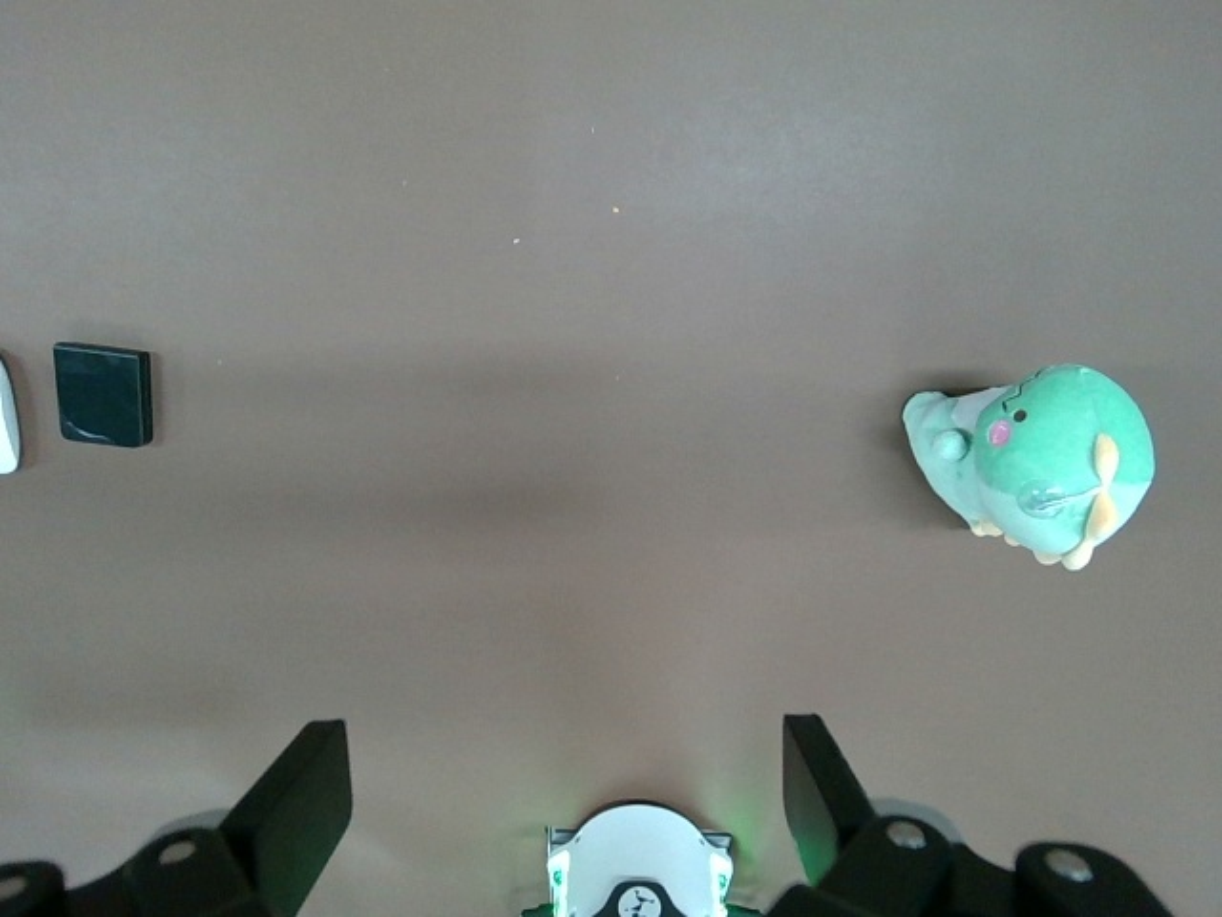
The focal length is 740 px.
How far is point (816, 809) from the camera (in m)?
0.12
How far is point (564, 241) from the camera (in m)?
0.59
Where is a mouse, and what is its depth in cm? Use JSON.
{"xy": [6, 417], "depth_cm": 63.1}
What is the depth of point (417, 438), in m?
0.64
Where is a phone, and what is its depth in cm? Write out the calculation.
Position in the image: (104, 394)
Edges: (104, 346), (104, 444)
Size in the image = 444 - 346 = 98 px
Real size ~ 8.4 cm
Distance from the camera = focal length * real size / size in the image = 740 * 8.4 / 98 = 63.4 cm
